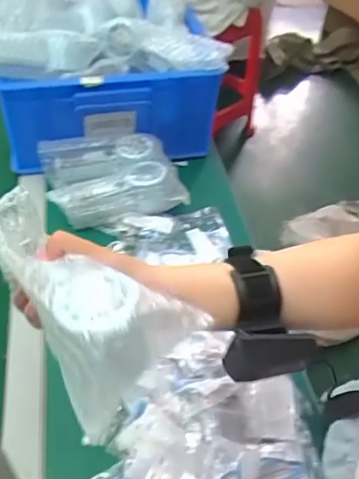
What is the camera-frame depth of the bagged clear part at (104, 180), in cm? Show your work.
Edges: (47, 195), (176, 168)
Real size across the line of sight ≈ 19.8 cm
Apparent size = √((176 − 47)² + (195 − 168)²) = 132 px
Focal length ≈ 480 px
Distance = focal length × real size ÷ apparent size = 480 × 19.8 ÷ 132 = 72.0 cm
